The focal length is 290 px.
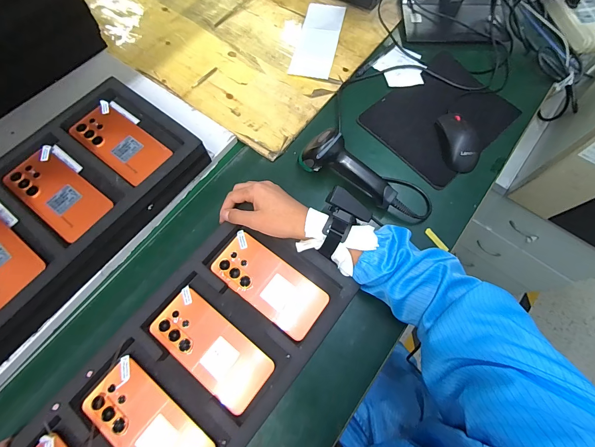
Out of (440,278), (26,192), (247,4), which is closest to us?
(440,278)

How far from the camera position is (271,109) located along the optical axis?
554 millimetres

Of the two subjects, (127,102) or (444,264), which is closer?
(444,264)

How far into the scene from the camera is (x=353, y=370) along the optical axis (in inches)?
16.14

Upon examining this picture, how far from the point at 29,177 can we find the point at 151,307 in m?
0.275

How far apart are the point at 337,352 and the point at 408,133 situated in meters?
0.403

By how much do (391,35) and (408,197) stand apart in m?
0.381

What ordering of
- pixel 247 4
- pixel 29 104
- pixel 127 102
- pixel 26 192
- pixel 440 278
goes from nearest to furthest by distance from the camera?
pixel 440 278 → pixel 26 192 → pixel 127 102 → pixel 29 104 → pixel 247 4

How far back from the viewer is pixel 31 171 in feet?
1.452

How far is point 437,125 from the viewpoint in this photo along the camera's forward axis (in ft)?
1.775

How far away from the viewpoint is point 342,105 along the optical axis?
55.6cm

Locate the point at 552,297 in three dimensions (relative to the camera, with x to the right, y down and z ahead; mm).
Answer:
(1013, 292, 1160)

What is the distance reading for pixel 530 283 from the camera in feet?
2.945

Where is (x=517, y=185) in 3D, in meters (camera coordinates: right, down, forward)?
(0.470, -0.081, 0.624)

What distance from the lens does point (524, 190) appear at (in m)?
0.597

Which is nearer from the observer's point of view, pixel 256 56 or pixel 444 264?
pixel 444 264

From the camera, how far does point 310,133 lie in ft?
1.759

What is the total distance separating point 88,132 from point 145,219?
170 millimetres

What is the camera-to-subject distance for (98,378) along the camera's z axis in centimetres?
38.2

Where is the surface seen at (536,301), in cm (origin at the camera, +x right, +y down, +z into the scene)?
(94.8, 30.7, 115.8)

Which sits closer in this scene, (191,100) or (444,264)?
(444,264)

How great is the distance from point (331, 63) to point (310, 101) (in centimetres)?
10.8

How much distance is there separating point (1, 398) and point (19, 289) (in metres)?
0.156
